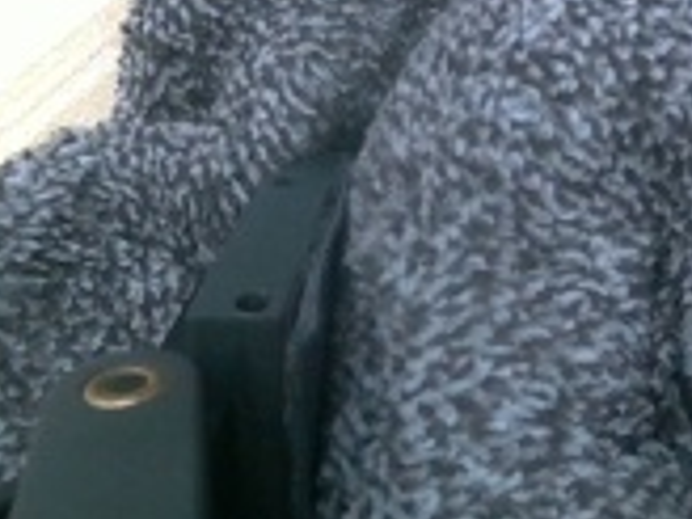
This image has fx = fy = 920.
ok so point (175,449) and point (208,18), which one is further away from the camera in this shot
point (208,18)
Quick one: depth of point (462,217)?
~3.0 in
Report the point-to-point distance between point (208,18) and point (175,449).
~2.2 in
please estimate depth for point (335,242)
~3.4 in
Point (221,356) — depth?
~2.9 in
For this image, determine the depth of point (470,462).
~2.8 in
